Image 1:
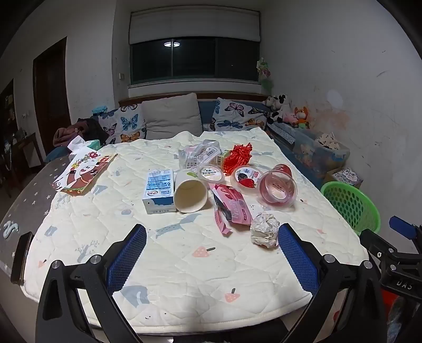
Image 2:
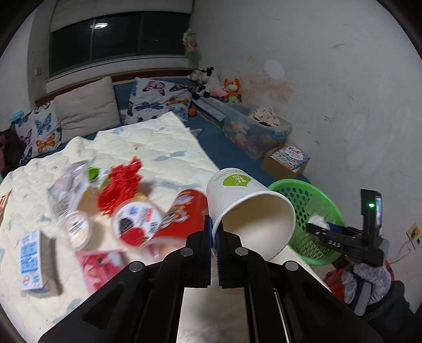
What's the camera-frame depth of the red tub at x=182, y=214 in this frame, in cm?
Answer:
19.3
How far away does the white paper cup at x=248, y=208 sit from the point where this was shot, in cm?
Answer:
15.6
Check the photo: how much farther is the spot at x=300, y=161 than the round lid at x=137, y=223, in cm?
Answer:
66.9
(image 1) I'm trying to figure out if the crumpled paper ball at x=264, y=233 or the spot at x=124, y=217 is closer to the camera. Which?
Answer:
crumpled paper ball at x=264, y=233
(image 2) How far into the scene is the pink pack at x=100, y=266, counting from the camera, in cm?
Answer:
14.8
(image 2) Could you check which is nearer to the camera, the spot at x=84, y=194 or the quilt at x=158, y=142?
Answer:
spot at x=84, y=194
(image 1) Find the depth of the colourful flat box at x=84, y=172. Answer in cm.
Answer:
45.3
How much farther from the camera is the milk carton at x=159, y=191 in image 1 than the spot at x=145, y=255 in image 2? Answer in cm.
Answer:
11.5
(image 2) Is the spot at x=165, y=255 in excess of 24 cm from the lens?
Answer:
No
